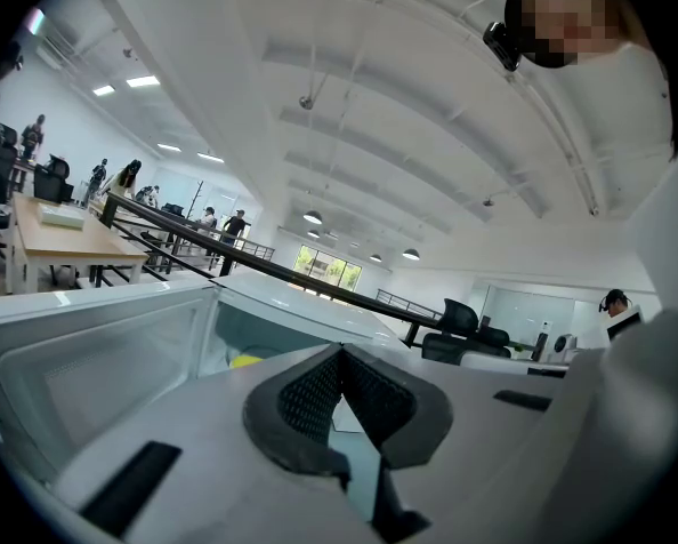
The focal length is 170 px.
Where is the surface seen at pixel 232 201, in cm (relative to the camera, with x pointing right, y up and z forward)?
(-289.4, 186.9, 403.0)

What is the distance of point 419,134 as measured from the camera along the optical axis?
92.18 inches

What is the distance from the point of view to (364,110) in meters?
2.265

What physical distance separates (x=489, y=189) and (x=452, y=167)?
98.2 centimetres

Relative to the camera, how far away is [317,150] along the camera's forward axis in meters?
3.715

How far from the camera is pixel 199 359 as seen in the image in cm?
28.4

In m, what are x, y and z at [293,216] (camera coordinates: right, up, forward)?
(-1.571, 1.914, 5.703)

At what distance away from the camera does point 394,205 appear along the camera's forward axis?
15.311 ft

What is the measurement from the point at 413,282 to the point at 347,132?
191.91 inches

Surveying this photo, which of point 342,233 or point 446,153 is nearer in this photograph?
point 446,153

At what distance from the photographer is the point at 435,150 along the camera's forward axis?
8.314 ft

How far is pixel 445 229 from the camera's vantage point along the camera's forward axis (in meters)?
4.769

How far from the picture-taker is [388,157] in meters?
3.176

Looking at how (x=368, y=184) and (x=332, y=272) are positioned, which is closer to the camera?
(x=368, y=184)

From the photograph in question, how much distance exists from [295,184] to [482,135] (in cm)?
503.0

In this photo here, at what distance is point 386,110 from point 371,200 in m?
2.942

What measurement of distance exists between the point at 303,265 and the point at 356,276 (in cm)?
180.9

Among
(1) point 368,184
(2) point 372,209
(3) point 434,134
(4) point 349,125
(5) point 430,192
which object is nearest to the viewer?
(3) point 434,134

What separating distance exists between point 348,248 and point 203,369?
5.695 meters

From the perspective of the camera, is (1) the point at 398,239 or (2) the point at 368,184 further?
(1) the point at 398,239

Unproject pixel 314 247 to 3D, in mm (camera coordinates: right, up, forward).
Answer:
(-818, 814, 5647)

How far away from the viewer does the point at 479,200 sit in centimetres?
322.9

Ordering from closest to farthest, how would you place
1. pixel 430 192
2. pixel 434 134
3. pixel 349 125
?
pixel 434 134
pixel 349 125
pixel 430 192
